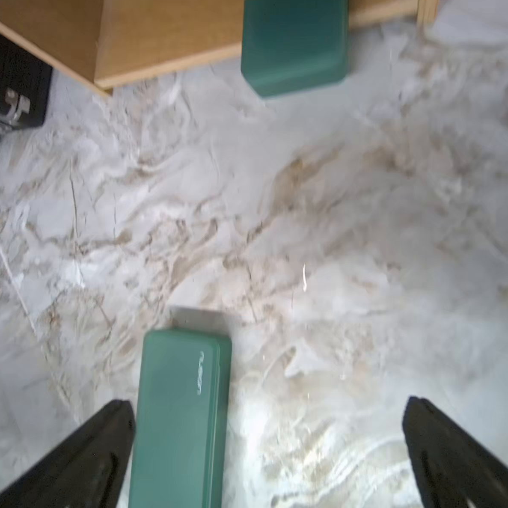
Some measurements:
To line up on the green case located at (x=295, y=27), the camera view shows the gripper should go up.
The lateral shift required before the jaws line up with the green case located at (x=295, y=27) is 1.4 cm right.
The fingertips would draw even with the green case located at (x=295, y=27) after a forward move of 16.8 cm.
